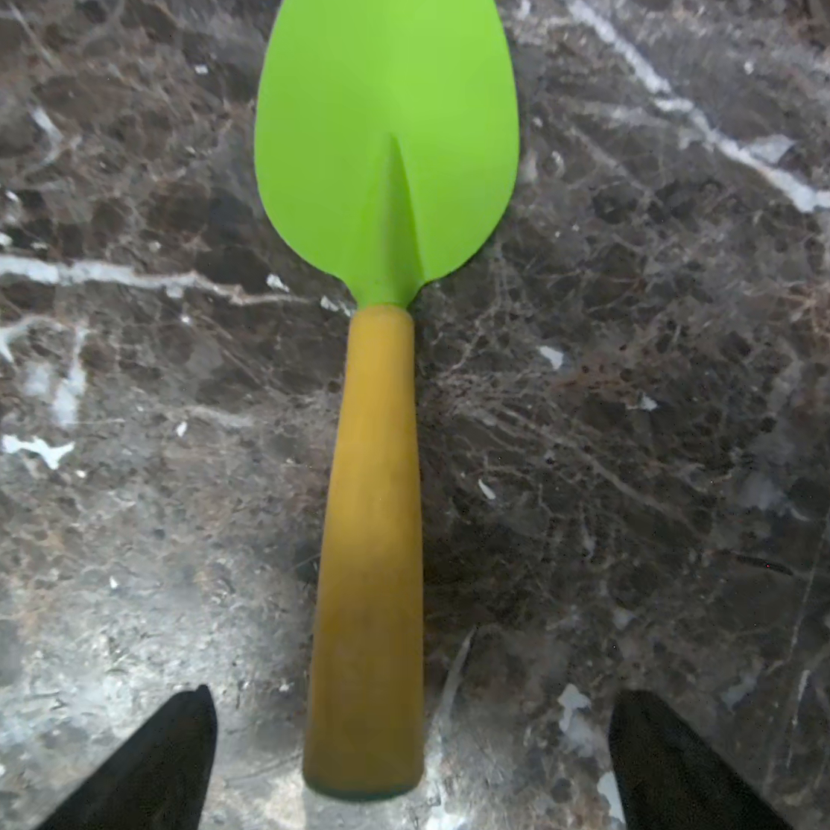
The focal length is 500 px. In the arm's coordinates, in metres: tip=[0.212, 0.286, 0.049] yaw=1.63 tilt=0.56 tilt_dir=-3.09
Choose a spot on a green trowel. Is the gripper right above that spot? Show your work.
Green trowel: pixel (385, 136)
Spot straight below the gripper: (409, 694)
Offset right in the picture ≈ -0.007 m
Offset up in the picture ≈ 0.128 m
Picture right, in the arm's axes = (cos(yaw), sin(yaw)) = (cos(1.63), sin(1.63)) = (-0.059, 0.998)
Picture up, in the arm's axes = (-sin(yaw), cos(yaw)) = (-0.998, -0.059)
Move = offset right · picture right + offset up · picture up = -0.007 · (-0.059, 0.998) + 0.128 · (-0.998, -0.059) = (-0.127, -0.015) m
New position = tip + move = (0.212, 0.286) + (-0.127, -0.015) = (0.085, 0.271) m
Length of the move = √((-0.127)² + (-0.015)²) = 0.128 m
Lined up (within 0.02 m)? 0.128 ≥ 0.02, so no
